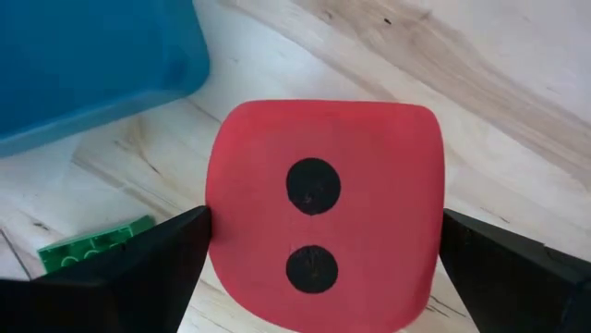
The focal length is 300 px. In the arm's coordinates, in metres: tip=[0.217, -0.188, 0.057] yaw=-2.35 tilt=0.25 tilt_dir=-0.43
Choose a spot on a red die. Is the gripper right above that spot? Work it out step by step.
Red die: pixel (322, 213)
Going straight down, the gripper lands at: (324, 220)
Error right in the picture: about 0.000 m
Error up in the picture: about 0.006 m
Picture right, in the arm's axes = (cos(yaw), sin(yaw)) = (cos(-2.35), sin(-2.35)) = (-0.703, -0.711)
Picture up, in the arm's axes = (-sin(yaw), cos(yaw)) = (0.711, -0.703)
Move = error right * picture right + error up * picture up = 0.000 * (-0.703, -0.711) + 0.006 * (0.711, -0.703) = (0.004, -0.004) m
Goal = tip + move = (0.217, -0.188) + (0.004, -0.004) = (0.221, -0.192) m
Length of the move = sqrt(0.004^2 + (-0.004)^2) = 0.006 m
Lined up (within 0.02 m)? 0.006 < 0.02, so yes
